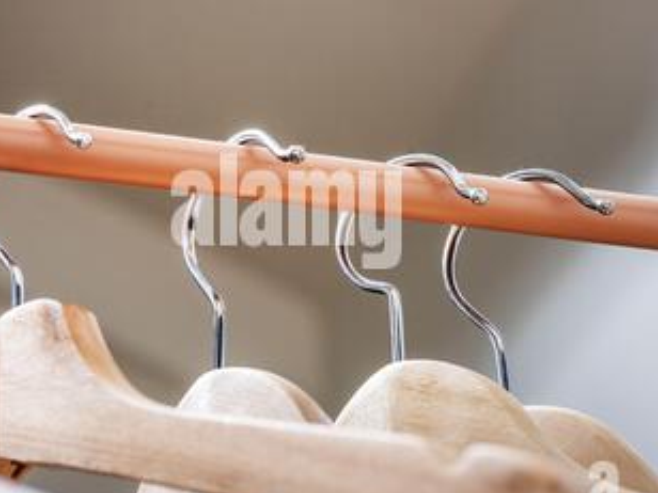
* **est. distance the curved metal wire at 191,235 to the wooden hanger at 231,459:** 243 millimeters
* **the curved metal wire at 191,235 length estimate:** 95 millimeters
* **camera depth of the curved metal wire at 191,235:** 851 millimeters
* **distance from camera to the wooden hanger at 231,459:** 619 millimeters
